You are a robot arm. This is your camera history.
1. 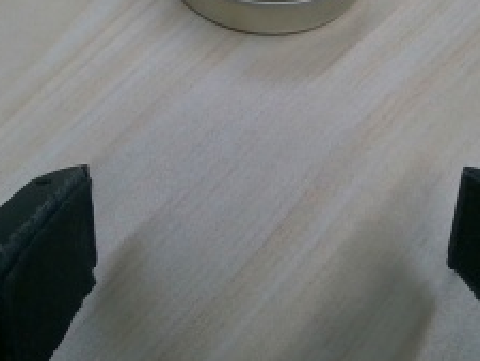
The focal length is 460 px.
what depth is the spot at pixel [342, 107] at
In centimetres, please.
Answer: Approx. 13 cm.
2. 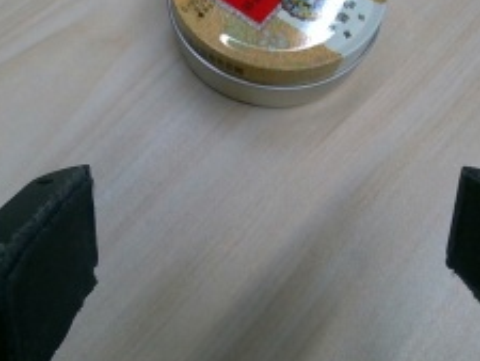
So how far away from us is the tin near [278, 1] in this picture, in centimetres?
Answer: Approx. 14 cm.
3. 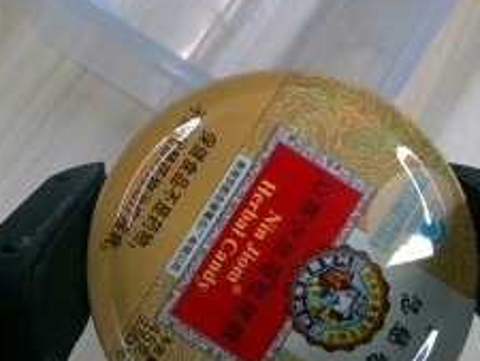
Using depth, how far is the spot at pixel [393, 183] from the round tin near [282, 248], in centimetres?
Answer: Approx. 2 cm.
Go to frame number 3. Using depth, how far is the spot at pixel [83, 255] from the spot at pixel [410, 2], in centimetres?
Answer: Approx. 24 cm.
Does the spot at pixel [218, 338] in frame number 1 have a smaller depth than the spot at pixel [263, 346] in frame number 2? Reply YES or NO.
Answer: YES.
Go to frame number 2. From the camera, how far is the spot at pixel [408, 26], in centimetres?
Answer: Approx. 17 cm.
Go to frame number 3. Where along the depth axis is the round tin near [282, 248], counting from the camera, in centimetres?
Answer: Approx. 8 cm.
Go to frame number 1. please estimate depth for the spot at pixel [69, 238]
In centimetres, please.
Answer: Approx. 8 cm.
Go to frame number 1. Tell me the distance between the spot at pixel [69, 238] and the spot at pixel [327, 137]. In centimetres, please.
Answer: Approx. 7 cm.
